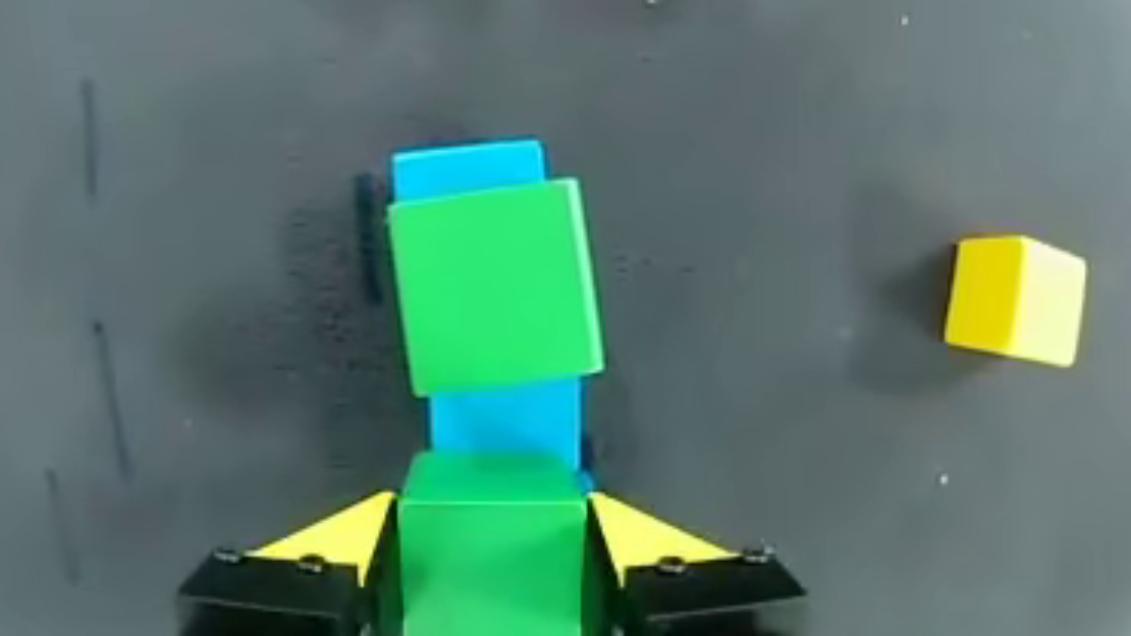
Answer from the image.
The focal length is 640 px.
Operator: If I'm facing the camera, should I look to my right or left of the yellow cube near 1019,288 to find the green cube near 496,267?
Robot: right
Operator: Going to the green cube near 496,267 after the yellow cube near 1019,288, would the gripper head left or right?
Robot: left
